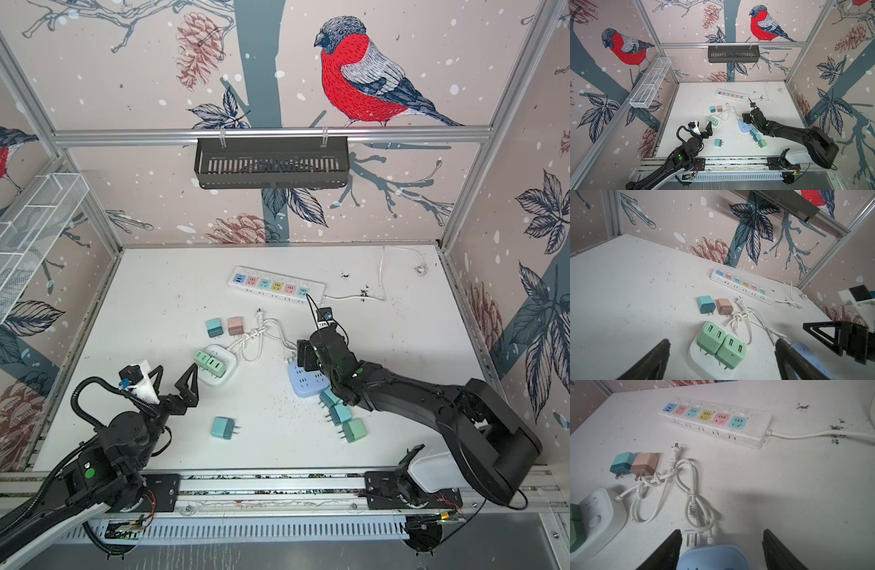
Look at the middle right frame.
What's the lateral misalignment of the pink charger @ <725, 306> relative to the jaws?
0.5 inches to the right
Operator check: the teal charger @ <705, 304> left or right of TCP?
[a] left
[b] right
[a] left
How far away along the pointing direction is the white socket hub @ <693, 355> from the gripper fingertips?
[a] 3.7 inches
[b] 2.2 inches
[b] 2.2 inches
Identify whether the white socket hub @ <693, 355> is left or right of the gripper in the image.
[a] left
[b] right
[a] left
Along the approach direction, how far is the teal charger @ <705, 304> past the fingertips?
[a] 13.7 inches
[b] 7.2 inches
[b] 7.2 inches
